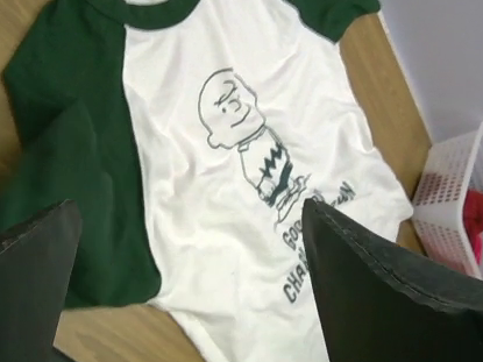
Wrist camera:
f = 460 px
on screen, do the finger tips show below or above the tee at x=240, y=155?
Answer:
Below
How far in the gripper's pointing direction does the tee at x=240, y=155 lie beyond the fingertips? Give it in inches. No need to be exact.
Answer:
10 in
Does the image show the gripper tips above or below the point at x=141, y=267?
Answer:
Above
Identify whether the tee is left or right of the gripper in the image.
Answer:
Right
